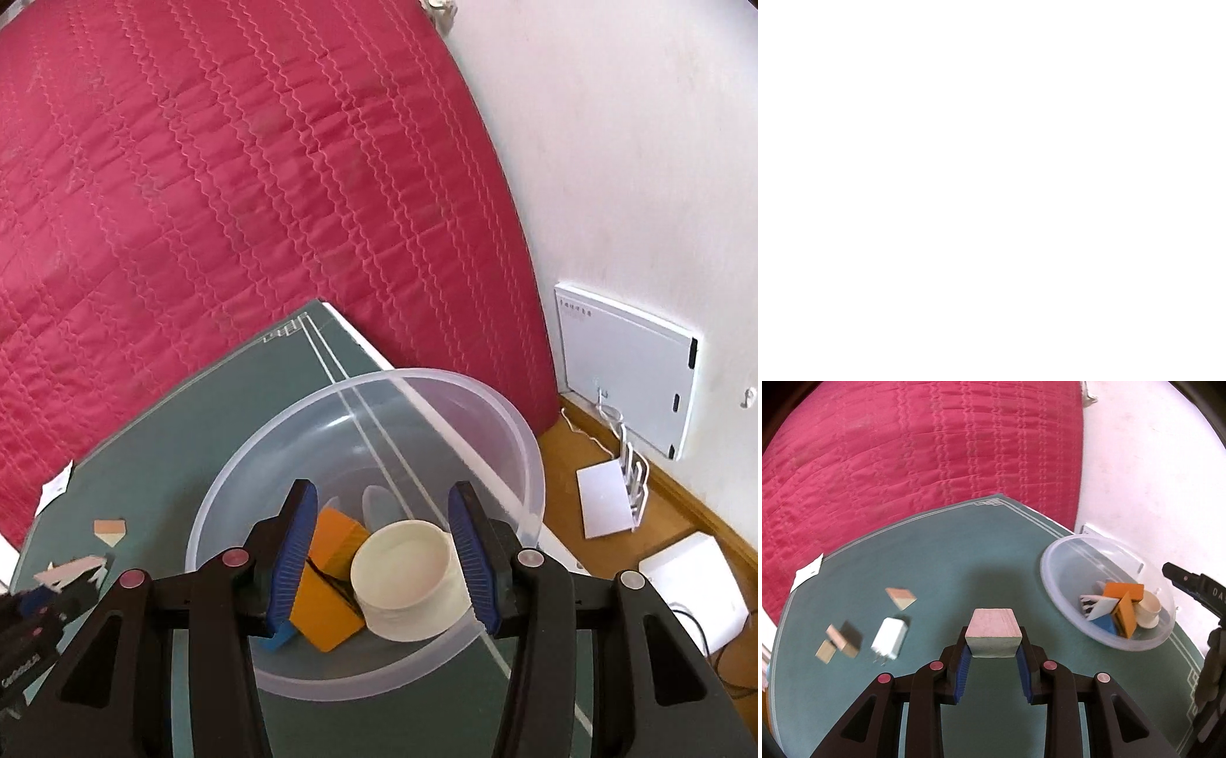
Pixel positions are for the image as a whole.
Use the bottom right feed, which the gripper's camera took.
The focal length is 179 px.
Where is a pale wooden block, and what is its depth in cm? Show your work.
Location: (993, 630)
Edges: (965, 632), (1021, 632)
Apparent size = 1021 - 965 = 56 px
Actual size ~ 3.2 cm
Distance = focal length * actual size / apparent size = 179 * 3.2 / 56 = 10.2 cm
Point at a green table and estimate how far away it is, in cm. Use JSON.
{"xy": [947, 561], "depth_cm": 29.9}
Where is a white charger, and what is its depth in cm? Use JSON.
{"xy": [889, 637], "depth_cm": 17.0}
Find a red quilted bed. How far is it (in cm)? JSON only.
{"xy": [906, 453], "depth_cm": 37.2}
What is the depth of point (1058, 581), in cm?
24.4
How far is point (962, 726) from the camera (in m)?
0.125
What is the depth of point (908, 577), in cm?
27.3
